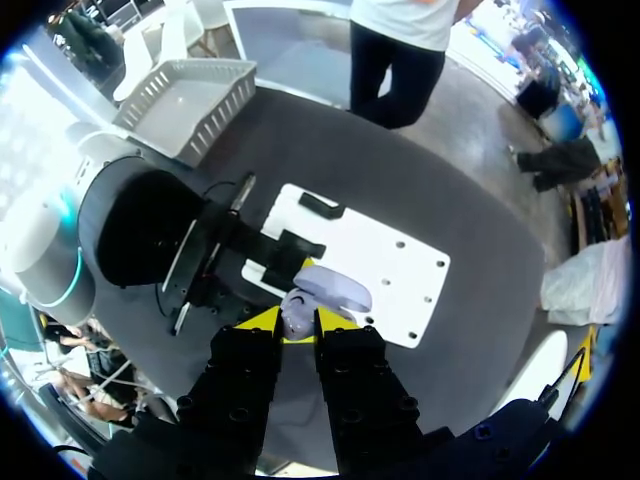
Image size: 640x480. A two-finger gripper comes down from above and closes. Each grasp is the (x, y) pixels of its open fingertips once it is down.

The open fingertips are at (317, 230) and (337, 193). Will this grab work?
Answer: Yes

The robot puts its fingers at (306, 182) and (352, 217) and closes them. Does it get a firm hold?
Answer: No

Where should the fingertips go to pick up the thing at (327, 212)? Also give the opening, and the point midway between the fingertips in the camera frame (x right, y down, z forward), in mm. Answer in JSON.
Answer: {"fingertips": [[315, 221], [326, 197]], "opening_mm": 39, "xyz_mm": [19, -35, 302]}

